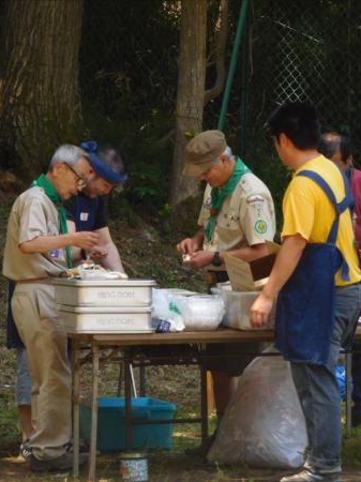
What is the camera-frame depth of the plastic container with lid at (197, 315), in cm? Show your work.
Edge pixels: (176, 305), (224, 305)
True span parallel to the image plane ~ 23.7 cm
Span in the image = 224 - 176 = 48 px
Focal length ~ 1980 px
Distance from the camera = focal length * true span / span in the image = 1980 * 23.7 / 48 = 977.6 cm
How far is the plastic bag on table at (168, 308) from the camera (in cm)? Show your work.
Edge pixels: (165, 289), (165, 332)
True span parallel to the image plane ~ 21.1 cm
Span in the image = 332 - 289 = 43 px
Distance from the camera = focal length * true span / span in the image = 1980 * 21.1 / 43 = 971.6 cm
